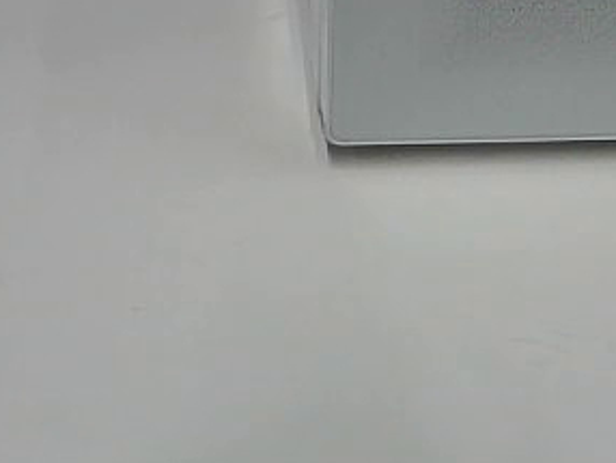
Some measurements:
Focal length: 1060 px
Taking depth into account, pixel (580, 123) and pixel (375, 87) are 4 inches apart.
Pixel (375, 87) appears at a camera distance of 19 inches.
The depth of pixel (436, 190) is 20 inches.
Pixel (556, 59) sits 19 inches from the camera.
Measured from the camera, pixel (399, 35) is 18 inches away.
